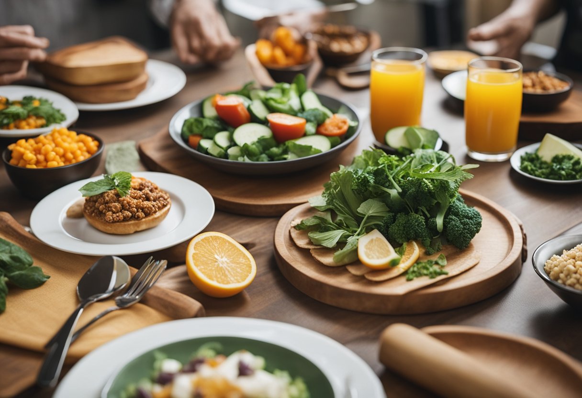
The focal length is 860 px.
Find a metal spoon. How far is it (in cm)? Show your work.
Position in the image: (88, 293)
Edges: (37, 383), (117, 258)
Span in the image = sqrt((117 - 37)^2 + (383 - 258)^2) = 148 px
Actual span: about 16.0 cm
Distance = focal length * actual span / span in the image = 860 * 16.0 / 148 = 93.0 cm
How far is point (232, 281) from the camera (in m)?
0.944
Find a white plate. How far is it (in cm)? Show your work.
Position in the image: (135, 243)
Edges: (32, 229), (213, 210)
Span in the image = sqrt((213 - 32)^2 + (229 - 210)^2) = 182 px
Actual span: about 22.1 cm
Distance = focal length * actual span / span in the image = 860 * 22.1 / 182 = 104.4 cm
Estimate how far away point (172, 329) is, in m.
0.853
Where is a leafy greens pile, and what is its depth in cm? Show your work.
Position in the image: (395, 203)
Edges: (295, 227), (476, 210)
Span in the image = sqrt((476 - 295)^2 + (227 - 210)^2) = 182 px
Actual span: about 21.2 cm
Distance = focal length * actual span / span in the image = 860 * 21.2 / 182 = 100.2 cm
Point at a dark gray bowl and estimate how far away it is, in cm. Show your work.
Position in the image: (261, 165)
Edges: (175, 142), (357, 136)
Span in the image = sqrt((357 - 175)^2 + (142 - 136)^2) = 182 px
Actual span: about 24.7 cm
Distance = focal length * actual span / span in the image = 860 * 24.7 / 182 = 116.7 cm
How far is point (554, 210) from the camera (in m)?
1.109
